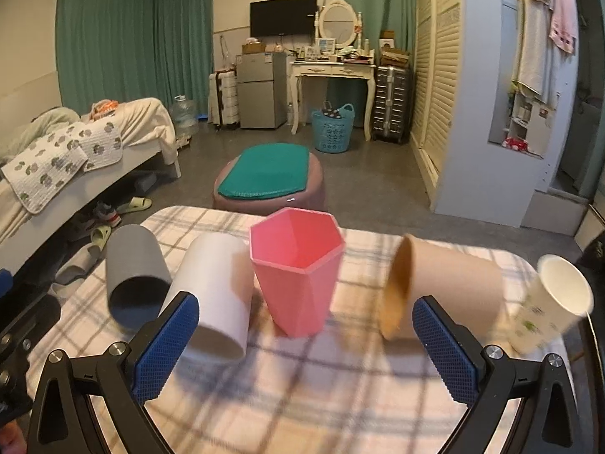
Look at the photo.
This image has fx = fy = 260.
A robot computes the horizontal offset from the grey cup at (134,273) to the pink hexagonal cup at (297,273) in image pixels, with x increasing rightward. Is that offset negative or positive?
Positive.

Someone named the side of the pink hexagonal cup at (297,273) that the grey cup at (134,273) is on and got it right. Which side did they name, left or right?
Left.

